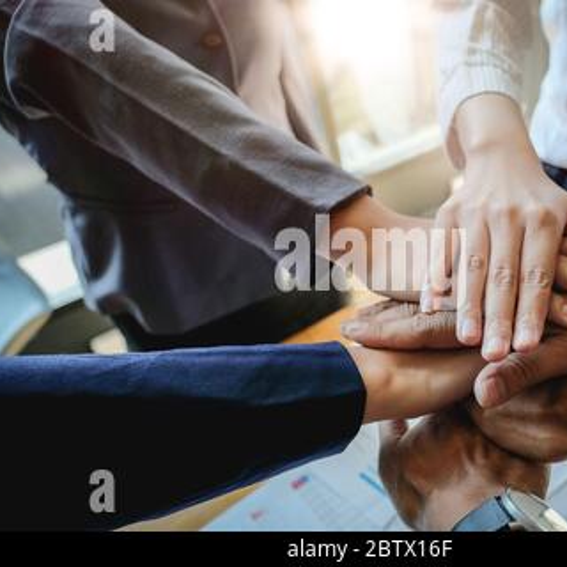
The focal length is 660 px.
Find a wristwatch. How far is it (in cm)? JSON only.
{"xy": [512, 514], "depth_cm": 45.9}
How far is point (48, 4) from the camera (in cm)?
55.6
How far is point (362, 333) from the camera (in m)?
0.585
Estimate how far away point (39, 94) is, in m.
0.569
